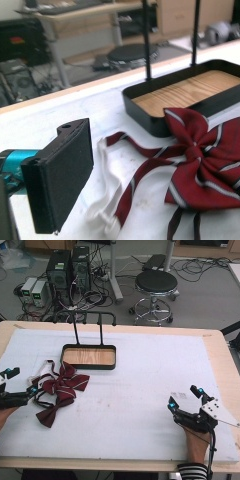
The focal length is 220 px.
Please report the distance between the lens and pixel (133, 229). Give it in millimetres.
171 millimetres

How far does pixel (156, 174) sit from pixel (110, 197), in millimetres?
49 millimetres

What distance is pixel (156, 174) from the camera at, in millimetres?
212 millimetres

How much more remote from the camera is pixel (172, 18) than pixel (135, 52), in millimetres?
1461 millimetres

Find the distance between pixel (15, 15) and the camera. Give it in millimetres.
2710 millimetres

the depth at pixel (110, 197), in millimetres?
196 millimetres

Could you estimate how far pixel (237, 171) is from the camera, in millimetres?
170 millimetres

